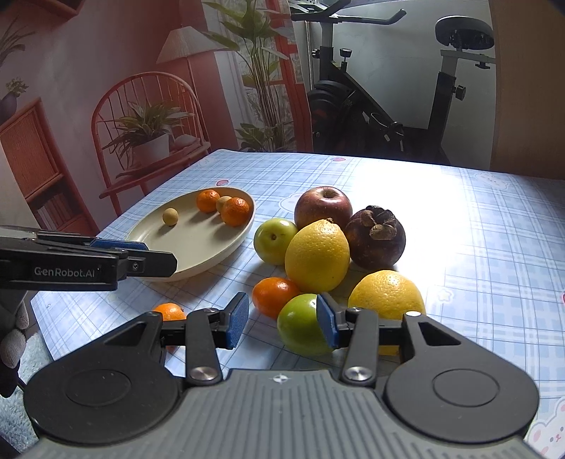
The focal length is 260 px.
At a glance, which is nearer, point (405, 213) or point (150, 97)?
point (405, 213)

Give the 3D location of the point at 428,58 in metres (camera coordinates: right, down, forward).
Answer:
(0.661, -0.785, 0.855)

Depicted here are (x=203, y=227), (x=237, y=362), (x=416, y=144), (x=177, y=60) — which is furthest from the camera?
(x=416, y=144)

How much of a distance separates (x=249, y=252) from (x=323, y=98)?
1.064 metres

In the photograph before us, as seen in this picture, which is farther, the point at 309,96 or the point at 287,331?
the point at 309,96

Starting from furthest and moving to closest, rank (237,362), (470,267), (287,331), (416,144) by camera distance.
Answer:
(416,144), (470,267), (237,362), (287,331)

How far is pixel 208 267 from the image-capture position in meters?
0.270

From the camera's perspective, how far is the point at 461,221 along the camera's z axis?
0.884 feet

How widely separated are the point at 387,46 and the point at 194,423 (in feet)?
4.660

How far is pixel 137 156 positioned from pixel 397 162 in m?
0.817

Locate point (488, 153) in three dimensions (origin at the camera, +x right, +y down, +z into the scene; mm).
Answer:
(935, -360, 877)

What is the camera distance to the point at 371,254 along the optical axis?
217 mm

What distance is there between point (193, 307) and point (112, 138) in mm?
783

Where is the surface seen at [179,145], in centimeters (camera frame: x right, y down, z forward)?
(-37.0, -32.4, 88.2)

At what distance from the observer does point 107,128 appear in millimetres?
696

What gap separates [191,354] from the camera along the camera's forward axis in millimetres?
65

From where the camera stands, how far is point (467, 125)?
89.8cm

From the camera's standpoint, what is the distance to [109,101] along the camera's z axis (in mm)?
658

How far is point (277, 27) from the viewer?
2.821 ft

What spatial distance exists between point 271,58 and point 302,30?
54.4cm

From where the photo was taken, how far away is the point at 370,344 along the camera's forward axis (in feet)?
0.232

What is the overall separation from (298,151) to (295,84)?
0.320 m

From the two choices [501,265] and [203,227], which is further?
[203,227]
